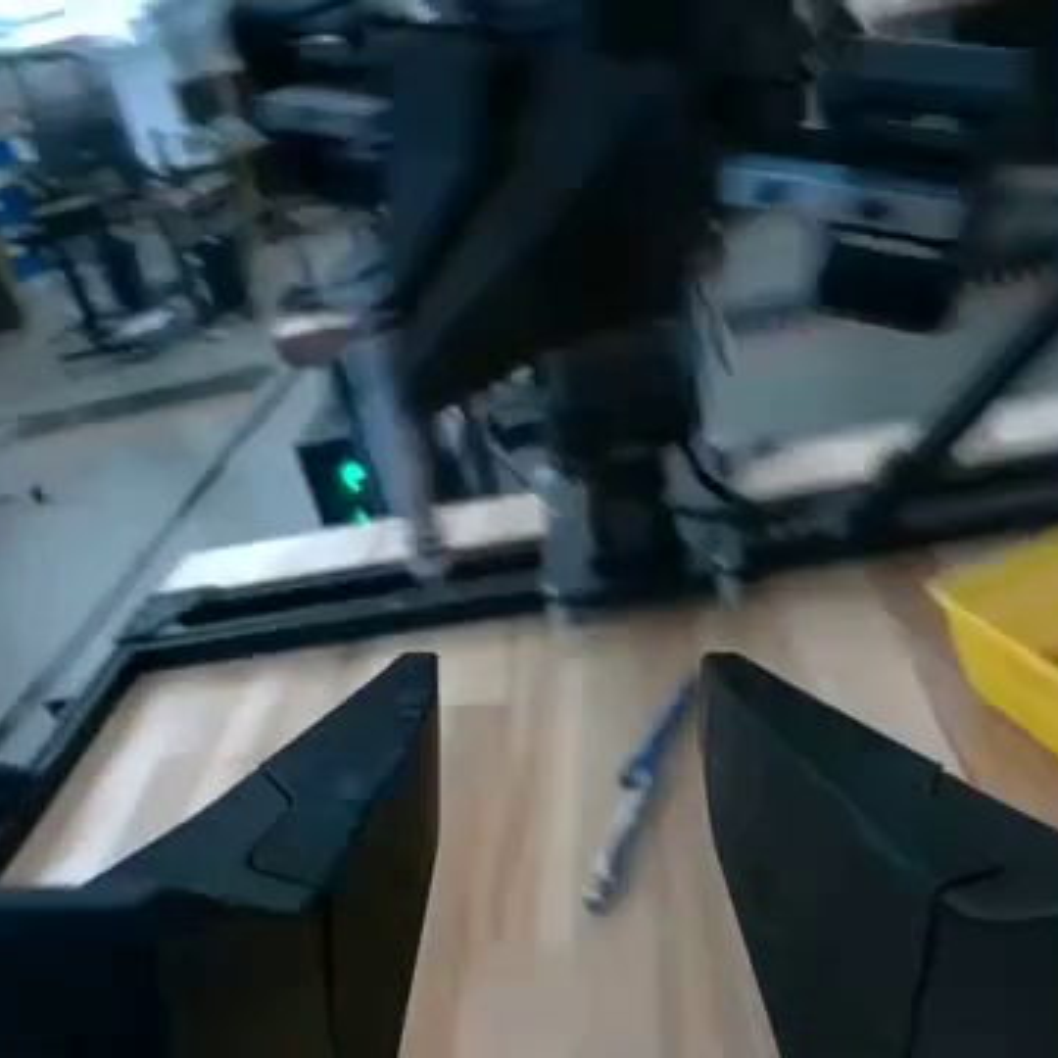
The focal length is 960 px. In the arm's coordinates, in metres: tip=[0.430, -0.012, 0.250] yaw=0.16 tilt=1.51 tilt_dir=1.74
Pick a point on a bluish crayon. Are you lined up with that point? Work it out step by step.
Bluish crayon: pixel (639, 792)
Where the gripper would land if it went straight down: below the image
Gap right in the image ~ -0.001 m
Gap up in the image ~ 0.276 m
Image right, in the arm's axes = (cos(yaw), sin(yaw)) = (cos(0.16), sin(0.16)) = (0.987, 0.159)
Image up, in the arm's axes = (-sin(yaw), cos(yaw)) = (-0.159, 0.987)
Move = gap right * image right + gap up * image up = -0.001 * (0.987, 0.159) + 0.276 * (-0.159, 0.987) = (-0.045, 0.272) m
Goal = tip + move = (0.430, -0.012) + (-0.045, 0.272) = (0.385, 0.260) m
Length of the move = sqrt((-0.045)**2 + 0.272**2) = 0.276 m
Lined up (within 0.02 m)? 0.276 >= 0.02, so no
